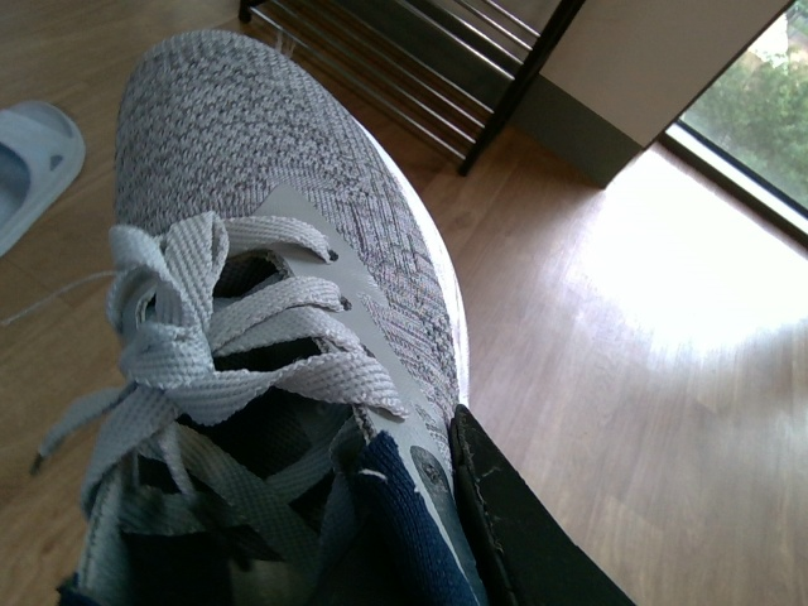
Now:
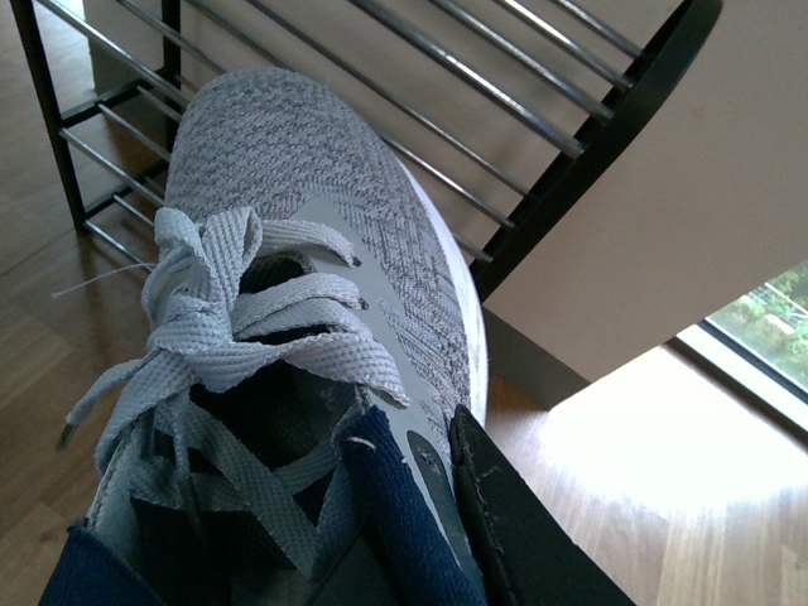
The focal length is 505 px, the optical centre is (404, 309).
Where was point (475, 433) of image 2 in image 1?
on the gripper
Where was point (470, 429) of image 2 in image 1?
on the gripper
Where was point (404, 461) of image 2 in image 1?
on the gripper
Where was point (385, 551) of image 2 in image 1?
on the gripper
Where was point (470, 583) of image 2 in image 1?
on the gripper
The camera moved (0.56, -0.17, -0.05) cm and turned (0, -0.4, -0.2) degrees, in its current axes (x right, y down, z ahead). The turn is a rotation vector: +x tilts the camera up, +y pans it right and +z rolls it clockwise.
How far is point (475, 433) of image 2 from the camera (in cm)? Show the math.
In image 1: it moves with the camera, so can't triangulate
Depth by eye: about 8.4 cm
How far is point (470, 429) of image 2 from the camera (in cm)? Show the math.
In image 1: it moves with the camera, so can't triangulate
Depth by eye: about 8.5 cm
